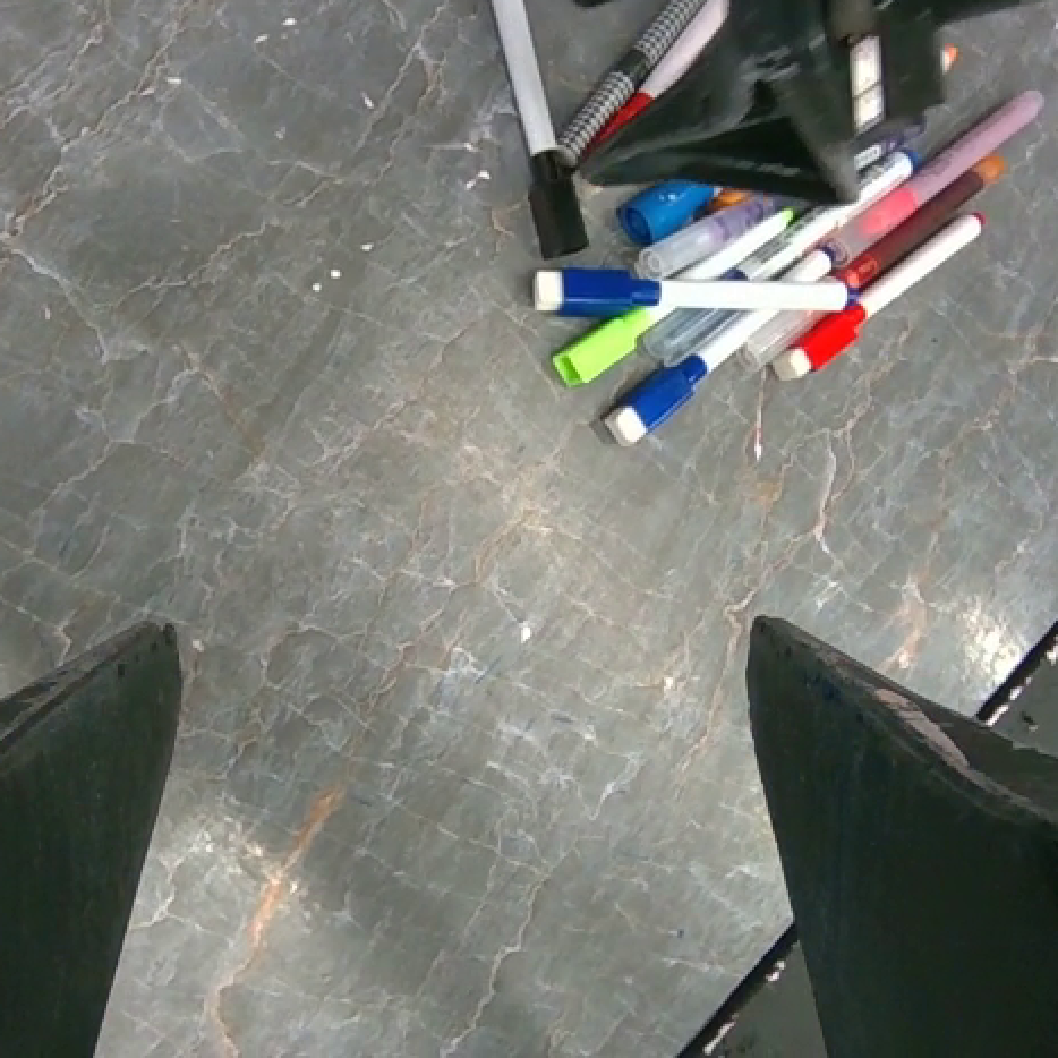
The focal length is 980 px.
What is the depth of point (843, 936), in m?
0.11
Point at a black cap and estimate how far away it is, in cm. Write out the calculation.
Position in the image: (551, 180)
Endpoints: (542, 153), (566, 255)
Apparent size = sqrt((566 - 542)**2 + (255 - 153)**2) = 105 px
Physical size ~ 3.4 cm
Distance from the camera = focal length * physical size / apparent size = 980 * 3.4 / 105 = 31.7 cm
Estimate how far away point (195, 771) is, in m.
0.30
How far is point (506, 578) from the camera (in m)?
0.33
